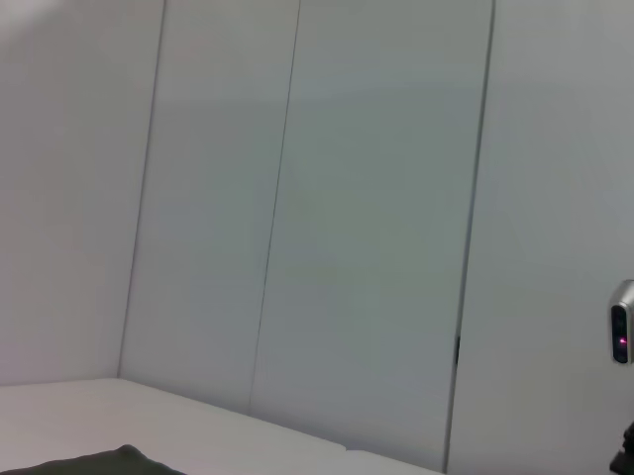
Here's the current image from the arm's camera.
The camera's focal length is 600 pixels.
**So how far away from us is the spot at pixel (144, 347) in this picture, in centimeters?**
Approximately 122 cm.

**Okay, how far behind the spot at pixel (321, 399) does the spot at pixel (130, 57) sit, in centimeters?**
Approximately 19 cm.

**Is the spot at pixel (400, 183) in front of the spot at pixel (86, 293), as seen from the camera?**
Yes.

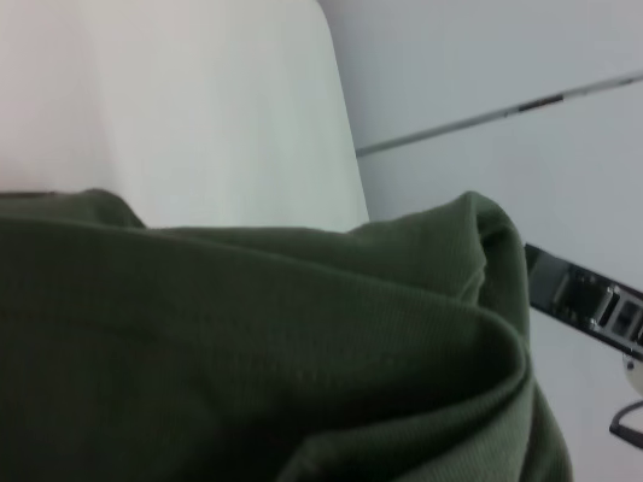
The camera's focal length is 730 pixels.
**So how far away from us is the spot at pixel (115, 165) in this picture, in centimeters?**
Approximately 32 cm.

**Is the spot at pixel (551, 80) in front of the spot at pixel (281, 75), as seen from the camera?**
No.

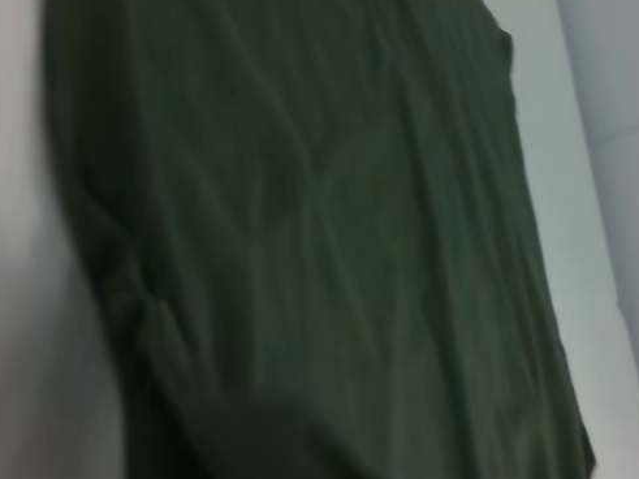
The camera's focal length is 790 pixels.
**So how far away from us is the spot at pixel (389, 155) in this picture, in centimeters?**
Approximately 42 cm.

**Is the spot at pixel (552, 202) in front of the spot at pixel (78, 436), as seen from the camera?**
No.

